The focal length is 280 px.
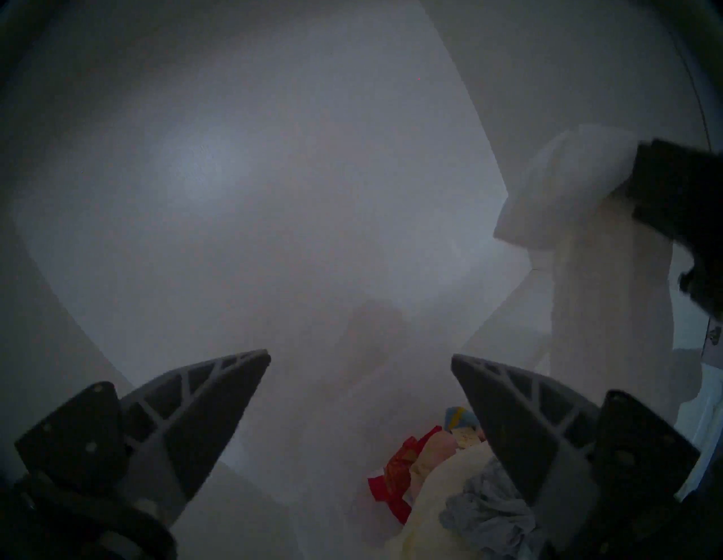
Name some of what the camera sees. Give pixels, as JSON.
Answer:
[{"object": "white clothing", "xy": [595, 243]}, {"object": "grey ruffled garment", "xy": [489, 508]}]

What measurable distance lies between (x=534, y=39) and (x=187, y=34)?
2.148ft

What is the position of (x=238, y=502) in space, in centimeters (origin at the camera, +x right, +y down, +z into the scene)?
(-22.3, 41.3, 43.5)

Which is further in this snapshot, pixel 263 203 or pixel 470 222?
pixel 470 222

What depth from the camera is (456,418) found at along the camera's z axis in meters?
0.508

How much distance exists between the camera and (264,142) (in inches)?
18.11

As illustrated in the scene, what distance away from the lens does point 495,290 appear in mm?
779

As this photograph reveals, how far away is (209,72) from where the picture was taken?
40.0 centimetres

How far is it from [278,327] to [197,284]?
0.162 meters

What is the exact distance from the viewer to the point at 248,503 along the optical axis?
0.460 m

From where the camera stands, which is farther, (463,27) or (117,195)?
(463,27)

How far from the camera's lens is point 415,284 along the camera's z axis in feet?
2.125

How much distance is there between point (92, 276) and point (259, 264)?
274 mm

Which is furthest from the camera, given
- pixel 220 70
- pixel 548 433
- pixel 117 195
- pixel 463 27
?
pixel 463 27

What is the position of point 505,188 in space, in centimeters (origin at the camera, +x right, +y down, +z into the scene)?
(41.7, -25.7, 74.7)

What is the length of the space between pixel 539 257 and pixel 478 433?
23.50 inches

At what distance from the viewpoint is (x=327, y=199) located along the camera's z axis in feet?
1.726

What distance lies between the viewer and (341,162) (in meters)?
0.528
